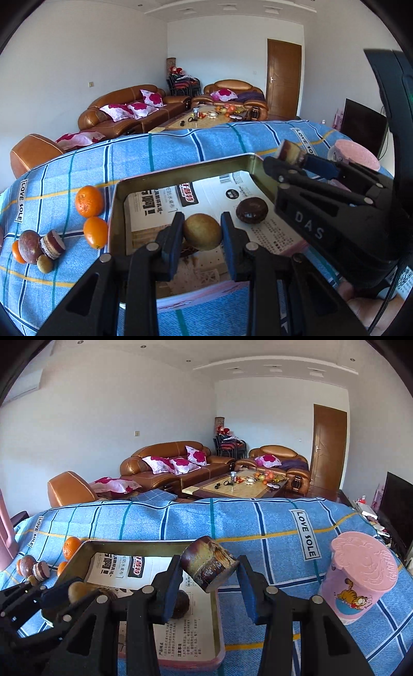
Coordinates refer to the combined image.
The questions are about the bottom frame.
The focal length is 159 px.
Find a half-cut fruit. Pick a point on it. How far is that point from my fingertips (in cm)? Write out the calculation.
Where the fingertips would meet: at (209, 561), depth ≈ 12.9 cm
Half-cut fruit: at (208, 563), depth ≈ 10.1 cm
Ahead = object depth − fingertip depth = 10.1 − 12.9 = -2.8 cm
Right of the fingertips ≈ -0.1 cm
Down from the fingertips ≈ -0.6 cm
Straight-line distance = √(ahead² + right² + down²) = √((-2.8)² + (-0.1)² + (-0.6)²) = 2.9 cm
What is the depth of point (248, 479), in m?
1.740
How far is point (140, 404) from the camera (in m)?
2.040
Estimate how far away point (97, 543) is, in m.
0.202
